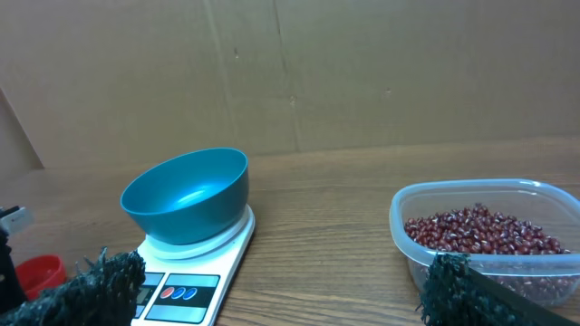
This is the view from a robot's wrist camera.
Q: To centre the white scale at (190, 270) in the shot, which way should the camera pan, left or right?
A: left
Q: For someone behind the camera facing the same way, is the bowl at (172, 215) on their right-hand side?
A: no
